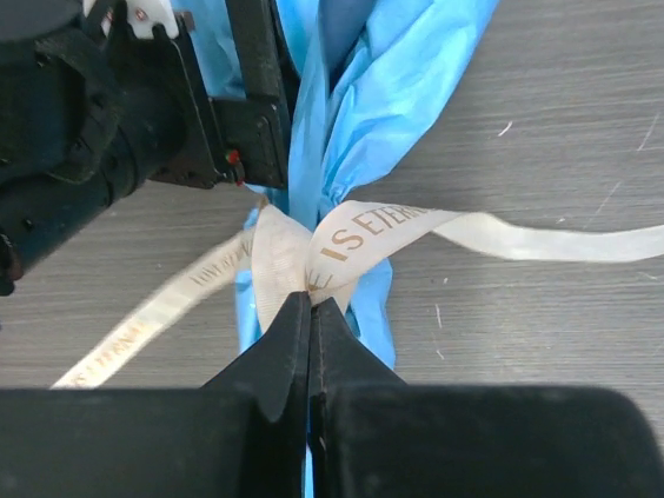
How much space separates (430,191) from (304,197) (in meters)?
0.131

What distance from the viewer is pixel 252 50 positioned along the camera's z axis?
241 millimetres

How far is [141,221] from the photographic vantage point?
378mm

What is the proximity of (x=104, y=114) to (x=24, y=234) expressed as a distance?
0.054m

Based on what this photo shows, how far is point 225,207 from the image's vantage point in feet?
1.217

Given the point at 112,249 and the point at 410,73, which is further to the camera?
the point at 112,249

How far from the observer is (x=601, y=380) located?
1.122 feet

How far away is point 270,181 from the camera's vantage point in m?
0.278

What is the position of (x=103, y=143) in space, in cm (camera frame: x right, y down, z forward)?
(-8.7, -4.0, 19.0)

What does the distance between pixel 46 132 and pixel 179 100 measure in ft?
0.302

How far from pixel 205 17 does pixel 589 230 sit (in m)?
0.278

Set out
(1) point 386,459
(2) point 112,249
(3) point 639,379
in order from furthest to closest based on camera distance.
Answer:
(2) point 112,249
(3) point 639,379
(1) point 386,459

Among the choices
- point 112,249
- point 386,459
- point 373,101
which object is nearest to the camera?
point 386,459

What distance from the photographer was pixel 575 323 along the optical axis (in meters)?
0.345

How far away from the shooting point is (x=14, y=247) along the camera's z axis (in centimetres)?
18.4

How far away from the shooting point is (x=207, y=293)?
0.371 metres

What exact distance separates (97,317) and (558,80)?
1.224ft

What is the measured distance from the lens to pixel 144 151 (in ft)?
0.755

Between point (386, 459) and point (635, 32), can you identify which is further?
point (635, 32)

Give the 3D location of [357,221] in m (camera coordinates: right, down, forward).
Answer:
(0.009, -0.009, 0.178)

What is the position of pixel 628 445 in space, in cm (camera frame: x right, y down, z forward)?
(1.9, 1.2, 3.3)

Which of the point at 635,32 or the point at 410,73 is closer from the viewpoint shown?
the point at 410,73

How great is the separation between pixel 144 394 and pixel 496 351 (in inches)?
13.55
